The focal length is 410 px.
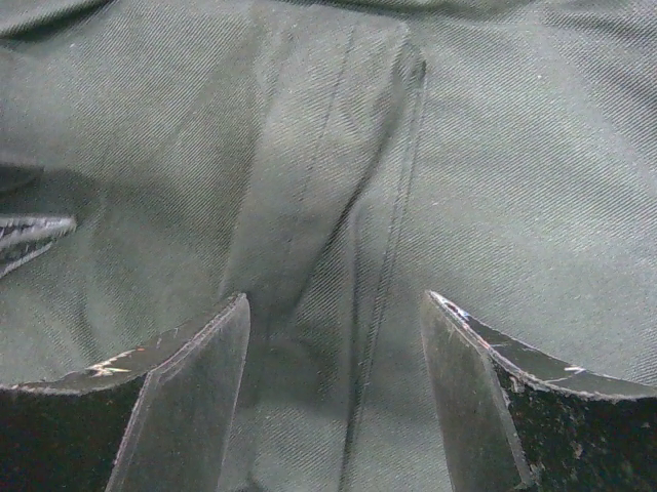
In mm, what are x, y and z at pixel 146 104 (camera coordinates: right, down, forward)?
(-83, -64, 174)

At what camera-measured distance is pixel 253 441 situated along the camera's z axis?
0.168 m

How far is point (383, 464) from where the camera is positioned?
6.63 inches

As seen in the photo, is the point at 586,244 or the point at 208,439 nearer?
the point at 208,439

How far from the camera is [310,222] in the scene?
16.2cm

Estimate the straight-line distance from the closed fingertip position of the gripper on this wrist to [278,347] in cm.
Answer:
3.5

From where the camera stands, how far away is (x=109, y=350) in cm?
17.6

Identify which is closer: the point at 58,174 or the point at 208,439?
the point at 208,439

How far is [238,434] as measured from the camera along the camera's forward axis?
0.168 m

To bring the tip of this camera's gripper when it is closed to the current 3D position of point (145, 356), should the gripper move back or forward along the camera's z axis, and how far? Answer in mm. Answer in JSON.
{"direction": "back", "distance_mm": 63}

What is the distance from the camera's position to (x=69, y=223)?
16.9 centimetres

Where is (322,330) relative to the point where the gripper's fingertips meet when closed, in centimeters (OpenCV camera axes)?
(-0.4, 1.4, 1.6)

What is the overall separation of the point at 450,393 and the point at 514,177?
0.094m

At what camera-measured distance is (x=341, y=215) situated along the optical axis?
163 millimetres

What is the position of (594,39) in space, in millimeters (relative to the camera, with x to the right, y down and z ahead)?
(100, -83, 154)

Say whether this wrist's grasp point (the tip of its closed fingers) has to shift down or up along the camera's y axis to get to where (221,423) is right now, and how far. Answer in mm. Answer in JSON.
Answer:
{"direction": "down", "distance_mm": 30}

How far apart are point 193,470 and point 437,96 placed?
15.2 centimetres

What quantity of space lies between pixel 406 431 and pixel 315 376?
1.76 inches

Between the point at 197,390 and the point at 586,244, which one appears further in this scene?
the point at 586,244

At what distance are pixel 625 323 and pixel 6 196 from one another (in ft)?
0.886

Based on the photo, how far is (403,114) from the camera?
0.162m

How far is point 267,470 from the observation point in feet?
0.549

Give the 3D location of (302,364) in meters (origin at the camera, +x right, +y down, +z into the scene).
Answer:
(-0.014, 0.046, 0.166)

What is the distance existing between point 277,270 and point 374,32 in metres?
0.102

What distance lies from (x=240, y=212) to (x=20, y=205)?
0.350ft
